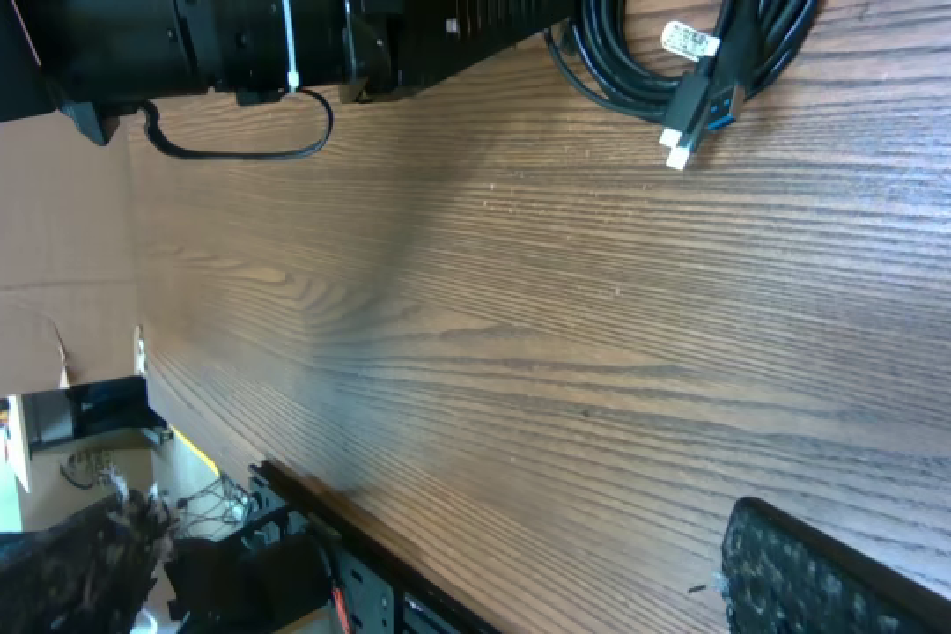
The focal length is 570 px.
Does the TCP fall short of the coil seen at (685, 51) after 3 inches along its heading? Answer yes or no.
yes
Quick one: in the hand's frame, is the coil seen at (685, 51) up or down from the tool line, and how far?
up: 2.9 inches
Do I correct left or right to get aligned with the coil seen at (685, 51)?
right
